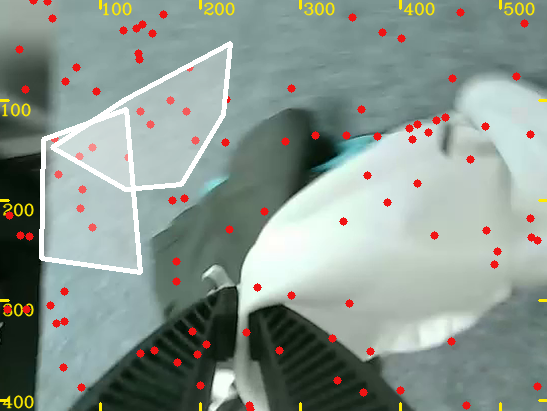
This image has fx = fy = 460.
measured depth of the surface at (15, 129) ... 115.4 centimetres
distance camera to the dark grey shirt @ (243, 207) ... 27.1 centimetres
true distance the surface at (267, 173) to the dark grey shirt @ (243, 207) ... 2.4 centimetres
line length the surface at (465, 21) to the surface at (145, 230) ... 28.8 centimetres
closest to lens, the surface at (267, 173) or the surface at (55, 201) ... the surface at (267, 173)
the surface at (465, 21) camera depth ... 30.2 centimetres
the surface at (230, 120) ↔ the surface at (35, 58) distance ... 70.6 centimetres
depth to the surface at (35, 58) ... 88.9 centimetres
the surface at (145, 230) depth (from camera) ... 39.3 centimetres
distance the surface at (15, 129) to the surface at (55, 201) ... 85.8 centimetres
